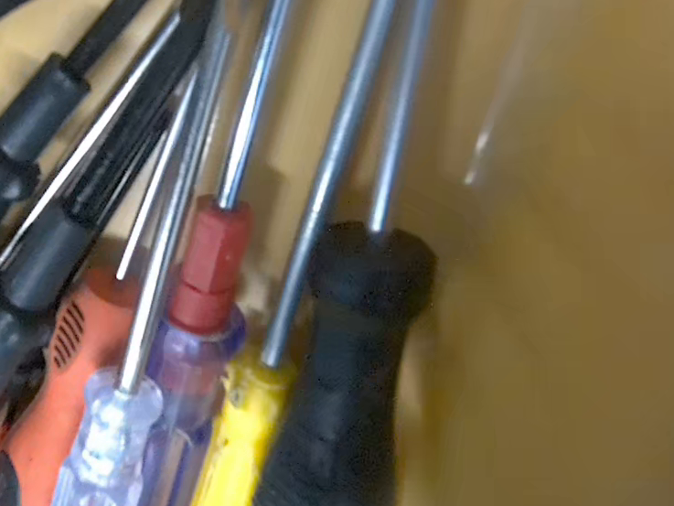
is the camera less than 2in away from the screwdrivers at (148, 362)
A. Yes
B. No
B
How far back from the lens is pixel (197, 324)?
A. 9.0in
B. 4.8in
B
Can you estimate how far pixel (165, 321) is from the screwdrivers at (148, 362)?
0.3in.
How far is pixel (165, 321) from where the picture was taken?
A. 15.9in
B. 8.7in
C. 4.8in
C
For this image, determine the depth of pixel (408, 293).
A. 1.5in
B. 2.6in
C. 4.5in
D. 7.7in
C
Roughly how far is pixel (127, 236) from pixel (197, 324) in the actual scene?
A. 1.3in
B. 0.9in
B
